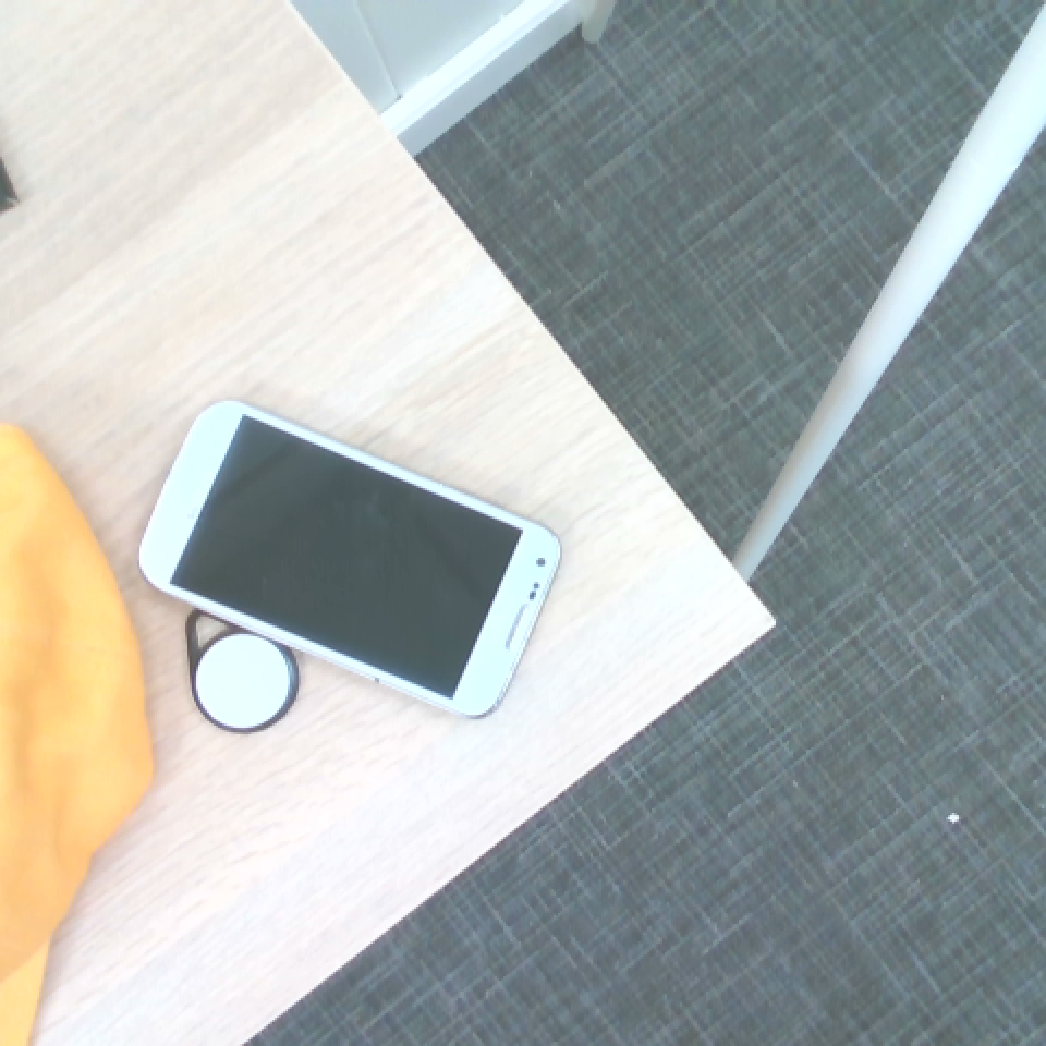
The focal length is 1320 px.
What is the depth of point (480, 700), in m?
0.428
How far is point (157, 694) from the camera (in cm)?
43.6
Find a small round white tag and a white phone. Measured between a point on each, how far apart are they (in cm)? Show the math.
Small round white tag: at (242, 678), depth ≈ 43.2 cm
White phone: at (354, 556), depth ≈ 43.0 cm
Difference in the image plane ≈ 5.4 cm
Depth difference = 43.2 - 43.0 = 0.2 cm
Distance = √(difference in the image plane² + depth difference²) = √(5.4² + 0.2²) = 5.4 cm
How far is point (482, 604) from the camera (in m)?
0.429
